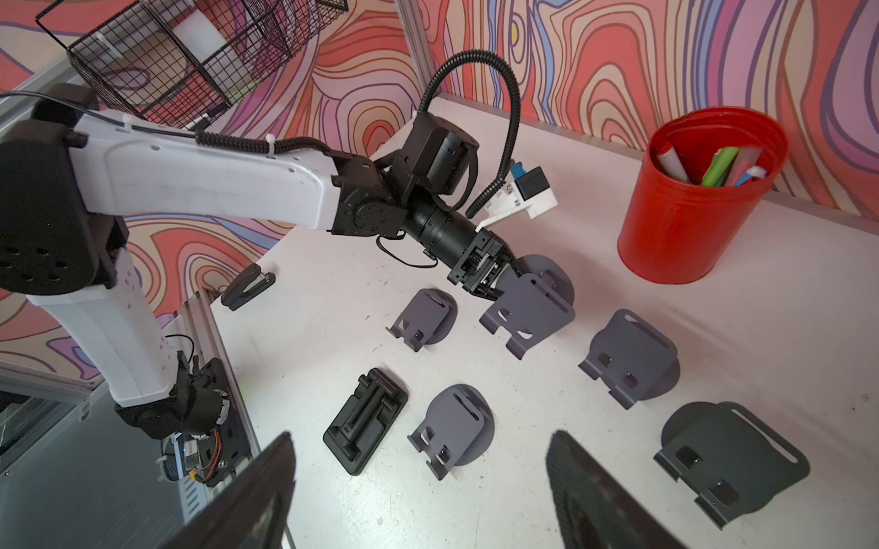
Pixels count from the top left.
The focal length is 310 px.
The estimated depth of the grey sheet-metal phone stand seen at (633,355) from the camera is 309 mm.
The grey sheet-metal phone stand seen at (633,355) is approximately 101 mm in width.
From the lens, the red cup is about 310 mm away.
